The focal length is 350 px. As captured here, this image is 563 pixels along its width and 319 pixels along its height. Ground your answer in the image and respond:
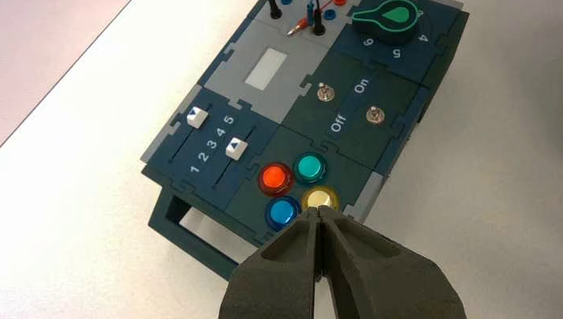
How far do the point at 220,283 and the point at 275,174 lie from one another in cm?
15.5

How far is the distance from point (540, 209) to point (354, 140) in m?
0.217

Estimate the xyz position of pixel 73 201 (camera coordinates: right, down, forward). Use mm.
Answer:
(-268, 54, 455)

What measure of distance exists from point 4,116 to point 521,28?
73.2cm

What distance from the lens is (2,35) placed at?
594mm

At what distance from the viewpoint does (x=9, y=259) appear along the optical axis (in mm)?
443

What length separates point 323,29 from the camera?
36.8cm

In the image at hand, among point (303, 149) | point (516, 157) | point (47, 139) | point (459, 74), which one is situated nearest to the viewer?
point (303, 149)

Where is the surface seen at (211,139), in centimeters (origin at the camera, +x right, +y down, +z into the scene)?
(-6.9, -2.0, 34.9)

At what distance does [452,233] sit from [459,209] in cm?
2.8

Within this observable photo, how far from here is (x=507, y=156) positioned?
37.3 centimetres

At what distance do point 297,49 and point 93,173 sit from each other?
0.312 meters

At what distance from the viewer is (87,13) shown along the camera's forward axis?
1.891 ft

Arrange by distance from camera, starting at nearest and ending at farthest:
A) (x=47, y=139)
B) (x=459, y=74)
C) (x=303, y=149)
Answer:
(x=303, y=149) < (x=459, y=74) < (x=47, y=139)

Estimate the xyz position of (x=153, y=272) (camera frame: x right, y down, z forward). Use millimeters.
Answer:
(-147, 130, 402)

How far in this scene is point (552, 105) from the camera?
38.4cm

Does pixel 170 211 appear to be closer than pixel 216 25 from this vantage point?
Yes

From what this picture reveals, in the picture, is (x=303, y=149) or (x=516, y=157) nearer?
(x=303, y=149)

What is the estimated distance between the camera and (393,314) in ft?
0.226

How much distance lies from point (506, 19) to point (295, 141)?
13.33 inches

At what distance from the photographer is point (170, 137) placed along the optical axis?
1.174 ft

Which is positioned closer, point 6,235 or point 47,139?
point 6,235

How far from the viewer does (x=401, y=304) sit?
0.229 ft
